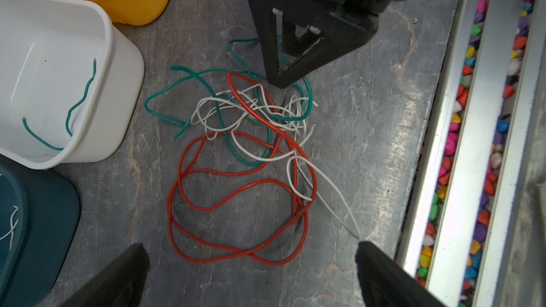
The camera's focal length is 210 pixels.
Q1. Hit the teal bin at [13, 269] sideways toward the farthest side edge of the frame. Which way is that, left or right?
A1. right

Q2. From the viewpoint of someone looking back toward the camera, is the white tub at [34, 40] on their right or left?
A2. right

